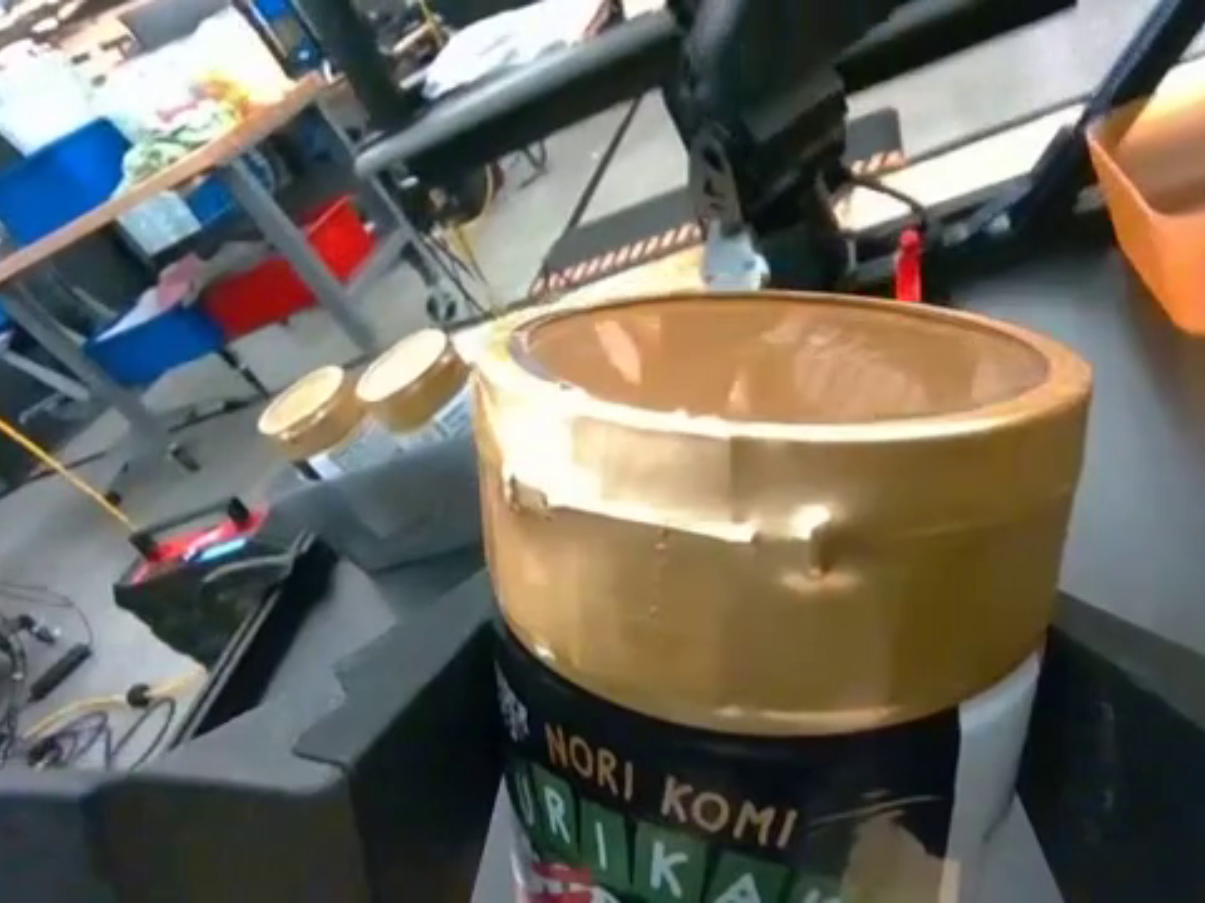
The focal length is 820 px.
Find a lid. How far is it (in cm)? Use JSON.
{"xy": [415, 374], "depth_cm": 43.0}
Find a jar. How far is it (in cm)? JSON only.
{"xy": [315, 425], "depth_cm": 46.5}
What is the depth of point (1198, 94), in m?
0.405
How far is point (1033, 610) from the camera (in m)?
0.074
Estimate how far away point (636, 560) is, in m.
0.064
